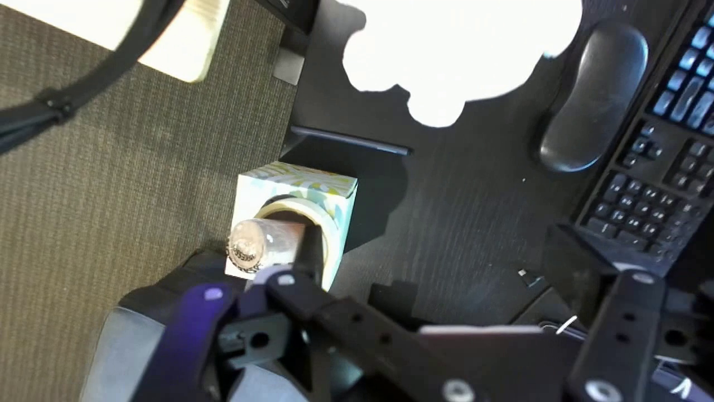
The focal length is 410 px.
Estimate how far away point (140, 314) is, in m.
0.96
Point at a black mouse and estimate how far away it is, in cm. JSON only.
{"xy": [583, 124], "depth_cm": 45.8}
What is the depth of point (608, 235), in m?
0.49
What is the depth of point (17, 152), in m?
1.35
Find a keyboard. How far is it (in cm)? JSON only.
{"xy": [648, 202], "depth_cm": 48.1}
